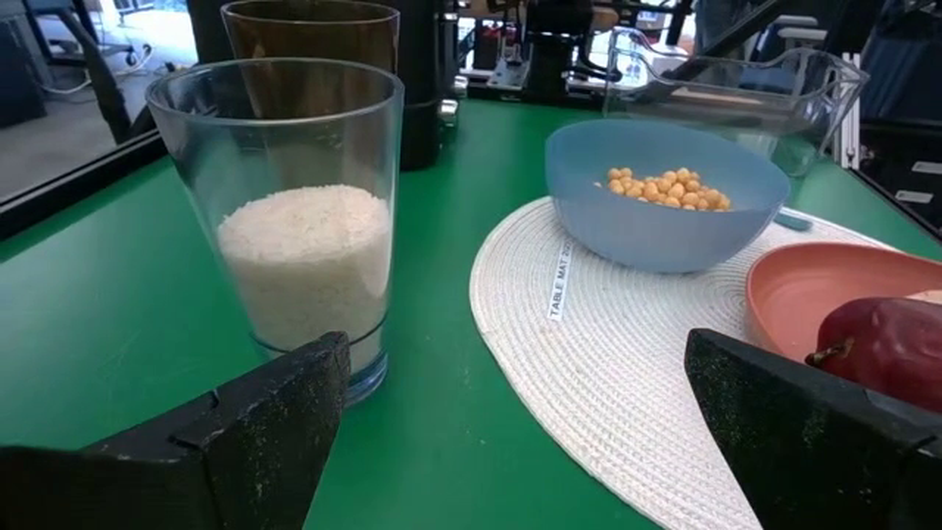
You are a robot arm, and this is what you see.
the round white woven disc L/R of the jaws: right
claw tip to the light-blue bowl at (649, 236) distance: 220 mm
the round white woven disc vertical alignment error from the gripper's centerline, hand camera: down: 85 mm
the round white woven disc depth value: 278 mm
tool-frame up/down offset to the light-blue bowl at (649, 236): down: 28 mm
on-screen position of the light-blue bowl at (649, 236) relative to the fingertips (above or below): above
